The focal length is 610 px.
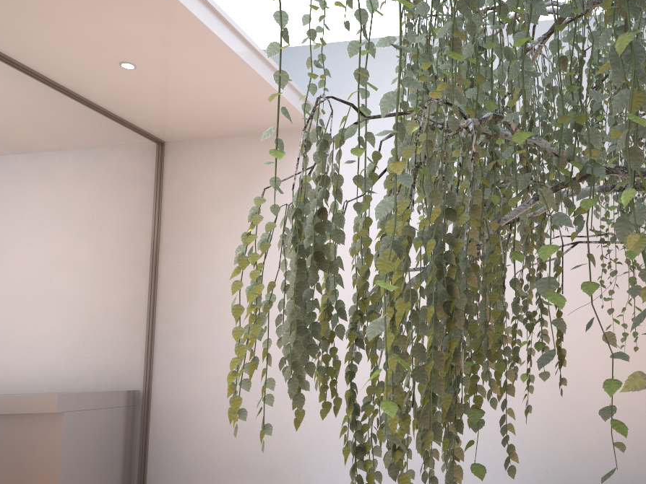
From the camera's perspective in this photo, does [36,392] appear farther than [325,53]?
No

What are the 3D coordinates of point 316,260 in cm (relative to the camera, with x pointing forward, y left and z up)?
(91, 1, -3)

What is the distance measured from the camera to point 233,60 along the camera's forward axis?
351 cm

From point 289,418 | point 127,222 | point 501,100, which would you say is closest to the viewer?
point 501,100

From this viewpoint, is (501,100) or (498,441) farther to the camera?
(498,441)

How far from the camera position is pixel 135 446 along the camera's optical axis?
424cm

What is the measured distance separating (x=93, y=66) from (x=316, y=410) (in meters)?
2.27

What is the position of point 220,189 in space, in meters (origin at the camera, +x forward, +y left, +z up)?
(4.52, 0.66, 0.34)

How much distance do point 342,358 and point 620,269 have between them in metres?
1.82

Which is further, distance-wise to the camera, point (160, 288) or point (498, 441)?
point (160, 288)

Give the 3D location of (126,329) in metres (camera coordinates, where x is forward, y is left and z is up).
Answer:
(4.27, 1.17, -0.56)

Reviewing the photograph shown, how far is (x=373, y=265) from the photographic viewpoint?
3977 mm

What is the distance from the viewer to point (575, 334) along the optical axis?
3375 mm

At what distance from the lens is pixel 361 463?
1.04 metres

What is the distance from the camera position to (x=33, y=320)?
12.1 feet

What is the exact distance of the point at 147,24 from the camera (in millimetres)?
3264

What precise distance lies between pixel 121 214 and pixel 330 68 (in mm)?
1612

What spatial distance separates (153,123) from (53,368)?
1.64m

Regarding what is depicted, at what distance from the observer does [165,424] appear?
4.32m

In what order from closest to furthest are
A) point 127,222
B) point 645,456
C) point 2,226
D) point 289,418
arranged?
point 645,456
point 2,226
point 289,418
point 127,222

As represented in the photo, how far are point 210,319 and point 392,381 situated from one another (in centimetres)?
367

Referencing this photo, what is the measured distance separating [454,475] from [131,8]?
2738mm

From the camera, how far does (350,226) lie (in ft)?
13.4
